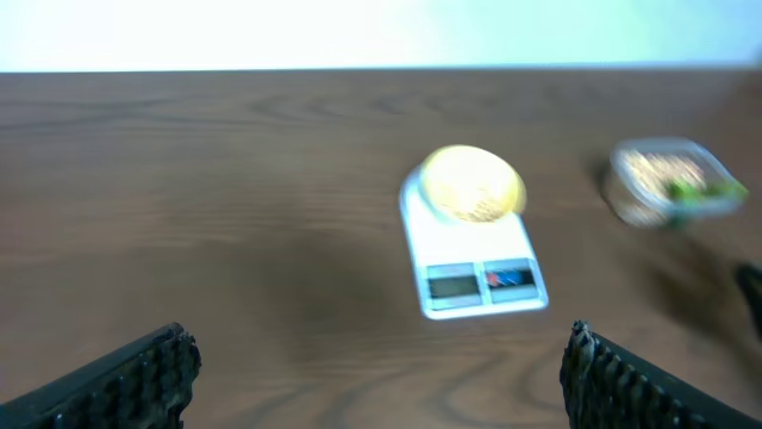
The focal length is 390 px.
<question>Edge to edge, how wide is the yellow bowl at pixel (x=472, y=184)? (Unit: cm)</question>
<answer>12.9</answer>
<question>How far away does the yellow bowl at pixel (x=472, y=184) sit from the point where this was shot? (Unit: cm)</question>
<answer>51.4</answer>
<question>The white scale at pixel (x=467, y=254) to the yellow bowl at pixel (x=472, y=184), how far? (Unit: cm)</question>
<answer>9.7</answer>
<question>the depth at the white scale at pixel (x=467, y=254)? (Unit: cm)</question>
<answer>47.9</answer>
